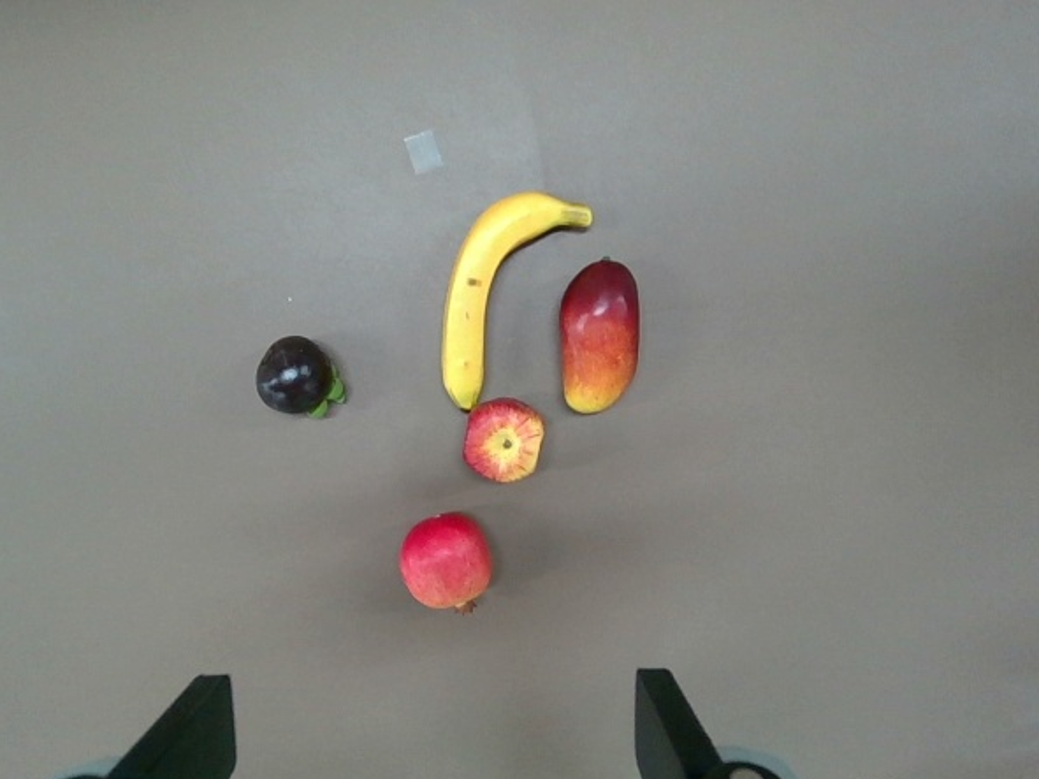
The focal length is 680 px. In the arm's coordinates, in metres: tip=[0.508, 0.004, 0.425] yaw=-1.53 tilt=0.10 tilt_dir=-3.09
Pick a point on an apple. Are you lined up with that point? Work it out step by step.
Apple: pixel (505, 440)
Where the gripper would land: (468, 416)
Gap right in the image ~ 0.028 m
Gap up in the image ~ -0.017 m
Image right, in the arm's axes = (cos(yaw), sin(yaw)) = (cos(-1.53), sin(-1.53)) = (0.041, -0.999)
Image up, in the arm's axes = (-sin(yaw), cos(yaw)) = (0.999, 0.041)
Move = gap right * image right + gap up * image up = 0.028 * (0.041, -0.999) + (-0.017) * (0.999, 0.041) = (-0.016, -0.029) m
Goal = tip + move = (0.508, 0.004) + (-0.016, -0.029) = (0.492, -0.025) m
Distance to move = sqrt((-0.016)**2 + (-0.029)**2) = 0.033 m
Lined up (within 0.02 m)? 0.033 >= 0.02, so no
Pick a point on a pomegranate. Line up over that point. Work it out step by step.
Pomegranate: pixel (447, 561)
Where the gripper would land: (468, 416)
Gap right in the image ~ -0.020 m
Gap up in the image ~ -0.116 m
Image right, in the arm's axes = (cos(yaw), sin(yaw)) = (cos(-1.53), sin(-1.53)) = (0.041, -0.999)
Image up, in the arm's axes = (-sin(yaw), cos(yaw)) = (0.999, 0.041)
Move = gap right * image right + gap up * image up = -0.020 * (0.041, -0.999) + (-0.116) * (0.999, 0.041) = (-0.117, 0.015) m
Goal = tip + move = (0.508, 0.004) + (-0.117, 0.015) = (0.391, 0.019) m
Distance to move = sqrt((-0.117)**2 + 0.015**2) = 0.118 m
Lined up before the move (within 0.02 m)? 0.118 >= 0.02, so no
